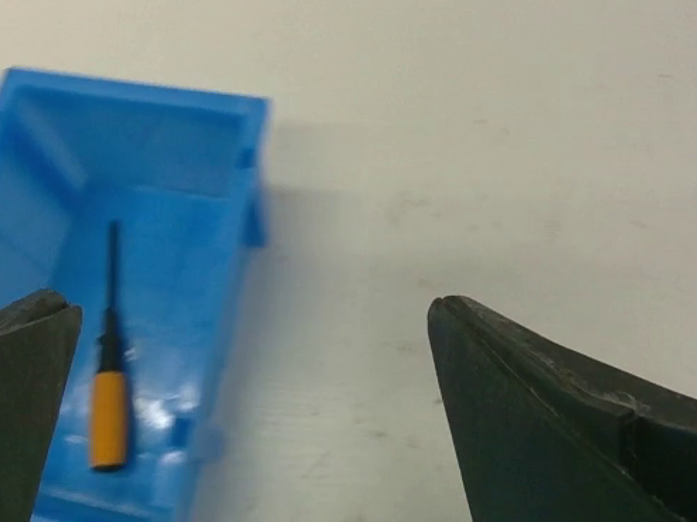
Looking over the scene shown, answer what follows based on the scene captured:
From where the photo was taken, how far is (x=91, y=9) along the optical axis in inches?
17.83

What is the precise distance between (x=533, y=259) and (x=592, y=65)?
0.161 meters

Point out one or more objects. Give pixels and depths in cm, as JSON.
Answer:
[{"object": "bin", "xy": [135, 92], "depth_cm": 31.0}]

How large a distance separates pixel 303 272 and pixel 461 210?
111mm

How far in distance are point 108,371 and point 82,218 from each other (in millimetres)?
107

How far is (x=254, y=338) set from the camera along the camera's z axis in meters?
0.377

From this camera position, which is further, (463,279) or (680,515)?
(463,279)

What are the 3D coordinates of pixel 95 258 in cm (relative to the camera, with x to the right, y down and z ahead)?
(-16.5, -0.2, 38.6)

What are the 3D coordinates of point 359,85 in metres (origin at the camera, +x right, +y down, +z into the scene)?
(0.007, -0.127, 0.445)

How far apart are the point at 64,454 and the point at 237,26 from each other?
1.067ft

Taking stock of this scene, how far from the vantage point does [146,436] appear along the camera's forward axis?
0.353m

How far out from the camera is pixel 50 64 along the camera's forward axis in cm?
43.3

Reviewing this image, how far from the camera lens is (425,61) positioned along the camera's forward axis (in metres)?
0.457

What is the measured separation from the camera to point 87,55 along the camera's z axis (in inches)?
17.24

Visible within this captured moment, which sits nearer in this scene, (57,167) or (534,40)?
(57,167)

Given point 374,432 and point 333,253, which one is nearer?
point 374,432

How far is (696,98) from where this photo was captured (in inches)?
17.95

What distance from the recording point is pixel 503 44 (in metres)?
0.465
